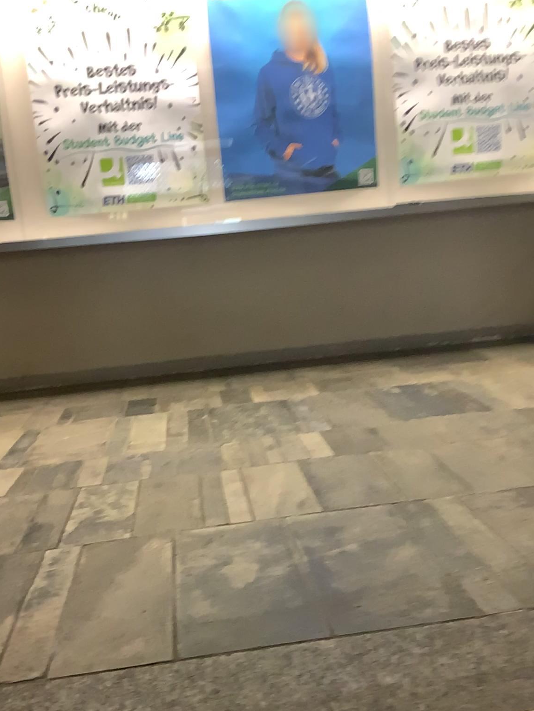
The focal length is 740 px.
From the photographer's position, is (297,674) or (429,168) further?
(429,168)

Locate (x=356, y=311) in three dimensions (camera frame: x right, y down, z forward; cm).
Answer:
(50, -25, 416)

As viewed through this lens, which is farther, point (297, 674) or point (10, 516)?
point (10, 516)

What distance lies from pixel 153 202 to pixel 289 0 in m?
1.25

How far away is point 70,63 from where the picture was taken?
373cm

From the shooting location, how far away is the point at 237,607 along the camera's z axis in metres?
1.46

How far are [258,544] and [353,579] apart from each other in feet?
0.97

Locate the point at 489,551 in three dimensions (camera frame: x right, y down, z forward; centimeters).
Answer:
(48, 42, 161)

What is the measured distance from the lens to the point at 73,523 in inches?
77.9

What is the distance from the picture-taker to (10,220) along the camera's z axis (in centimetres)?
379

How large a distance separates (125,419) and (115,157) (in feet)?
4.88

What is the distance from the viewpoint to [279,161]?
156 inches

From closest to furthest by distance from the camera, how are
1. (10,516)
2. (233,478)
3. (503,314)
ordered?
(10,516), (233,478), (503,314)

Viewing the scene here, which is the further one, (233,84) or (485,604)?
(233,84)

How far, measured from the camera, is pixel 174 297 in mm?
4024

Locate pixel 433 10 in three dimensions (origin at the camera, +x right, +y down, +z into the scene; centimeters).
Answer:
(87, -181, 393)

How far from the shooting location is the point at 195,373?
4.05 m

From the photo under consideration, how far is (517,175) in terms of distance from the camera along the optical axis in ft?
13.5

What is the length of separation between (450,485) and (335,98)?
257cm

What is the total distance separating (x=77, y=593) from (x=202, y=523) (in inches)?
16.9

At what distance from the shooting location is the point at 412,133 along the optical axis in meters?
4.01

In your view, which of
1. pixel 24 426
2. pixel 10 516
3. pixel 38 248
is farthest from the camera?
pixel 38 248

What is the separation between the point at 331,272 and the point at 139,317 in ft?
3.56
